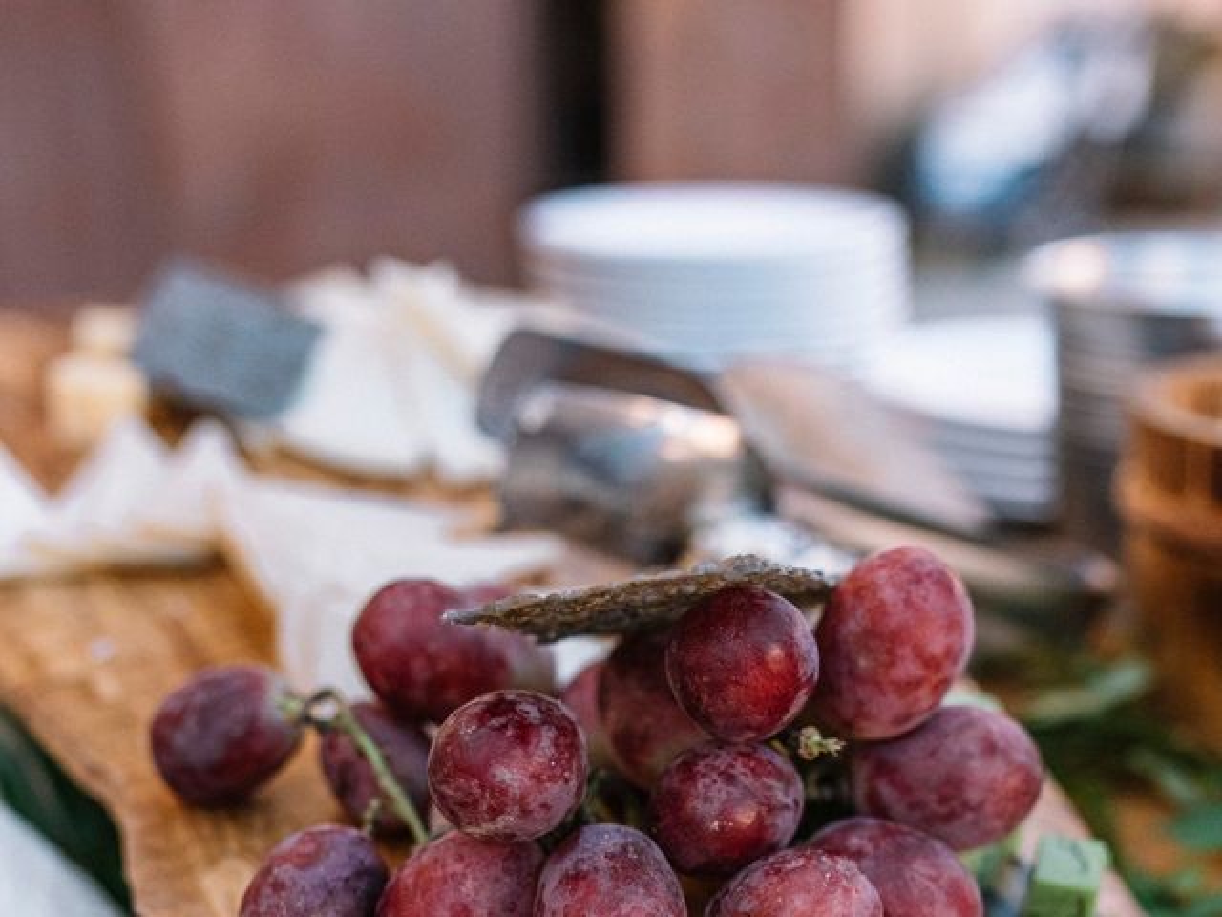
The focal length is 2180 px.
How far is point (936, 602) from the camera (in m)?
0.301
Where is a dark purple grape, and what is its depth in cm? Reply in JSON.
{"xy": [438, 652], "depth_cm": 31.8}
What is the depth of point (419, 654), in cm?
31.9
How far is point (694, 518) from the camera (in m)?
0.429
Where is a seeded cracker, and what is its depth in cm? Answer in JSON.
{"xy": [640, 600], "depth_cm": 29.0}
